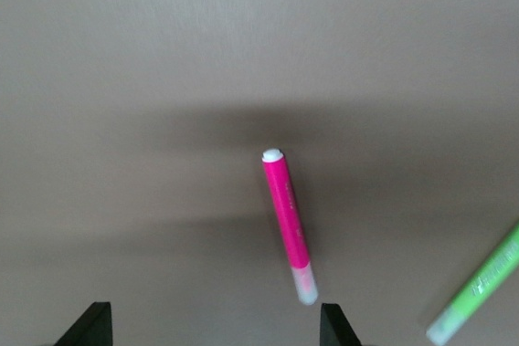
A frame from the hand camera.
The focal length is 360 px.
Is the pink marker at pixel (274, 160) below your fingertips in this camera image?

No.

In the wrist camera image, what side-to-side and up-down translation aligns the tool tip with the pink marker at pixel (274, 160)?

35 millimetres right and 67 millimetres up.

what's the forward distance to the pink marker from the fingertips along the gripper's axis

92 millimetres.

